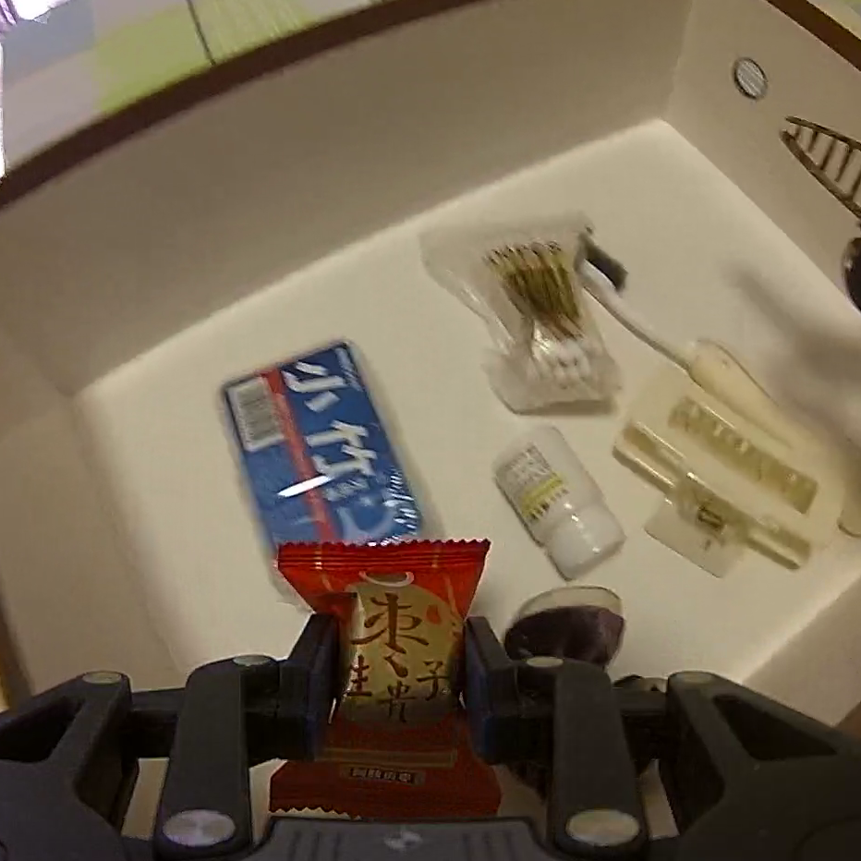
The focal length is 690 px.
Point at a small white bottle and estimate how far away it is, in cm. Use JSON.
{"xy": [559, 503], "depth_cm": 21.9}
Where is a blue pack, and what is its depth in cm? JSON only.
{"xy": [319, 451], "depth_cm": 22.4}
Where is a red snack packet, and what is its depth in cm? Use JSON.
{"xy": [383, 613], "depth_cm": 13.0}
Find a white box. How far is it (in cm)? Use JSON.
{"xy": [269, 180], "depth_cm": 23.7}
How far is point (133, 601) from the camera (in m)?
0.222
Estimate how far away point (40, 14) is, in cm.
41.4
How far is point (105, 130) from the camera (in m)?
0.182
